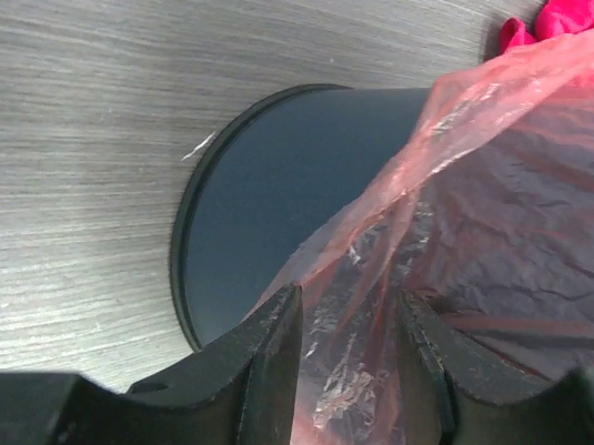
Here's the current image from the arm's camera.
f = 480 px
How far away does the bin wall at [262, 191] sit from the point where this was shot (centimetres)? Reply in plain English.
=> The camera is separated from the bin wall at [262, 191] by 24.5 centimetres.
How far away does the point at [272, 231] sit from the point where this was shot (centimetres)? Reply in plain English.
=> The camera is separated from the point at [272, 231] by 22.9 centimetres.
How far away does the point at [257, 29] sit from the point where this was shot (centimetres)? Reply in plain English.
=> The camera is separated from the point at [257, 29] by 30.0 centimetres.
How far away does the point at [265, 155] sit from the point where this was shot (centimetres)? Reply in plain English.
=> The camera is separated from the point at [265, 155] by 25.8 centimetres.
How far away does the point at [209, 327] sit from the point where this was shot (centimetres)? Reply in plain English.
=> The camera is separated from the point at [209, 327] by 28.0 centimetres.
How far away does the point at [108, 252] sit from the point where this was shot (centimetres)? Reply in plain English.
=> The camera is separated from the point at [108, 252] by 27.4 centimetres.
